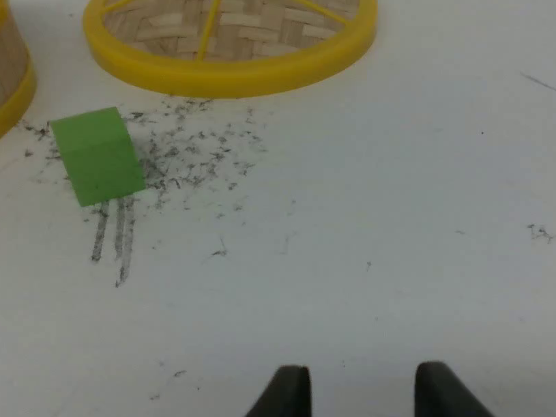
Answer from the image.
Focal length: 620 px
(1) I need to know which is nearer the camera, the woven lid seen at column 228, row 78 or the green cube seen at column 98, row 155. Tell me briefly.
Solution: Looks like the green cube.
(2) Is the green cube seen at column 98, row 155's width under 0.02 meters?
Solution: no
